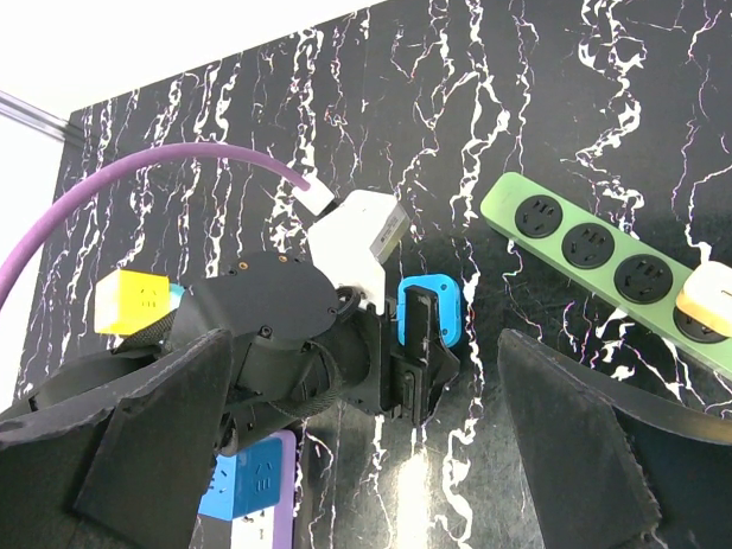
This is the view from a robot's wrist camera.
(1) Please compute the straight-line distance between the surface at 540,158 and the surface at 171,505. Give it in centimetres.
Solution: I get 40.1 centimetres.
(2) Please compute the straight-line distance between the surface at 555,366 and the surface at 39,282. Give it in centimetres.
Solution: I get 86.0 centimetres.
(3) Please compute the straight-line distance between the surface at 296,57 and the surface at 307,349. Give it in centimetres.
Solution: I get 48.7 centimetres.
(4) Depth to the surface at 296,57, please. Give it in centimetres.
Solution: Roughly 58.7 centimetres from the viewpoint.
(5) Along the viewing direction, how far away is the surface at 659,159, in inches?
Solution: About 14.5 inches from the camera.
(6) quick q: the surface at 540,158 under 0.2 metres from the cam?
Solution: nope
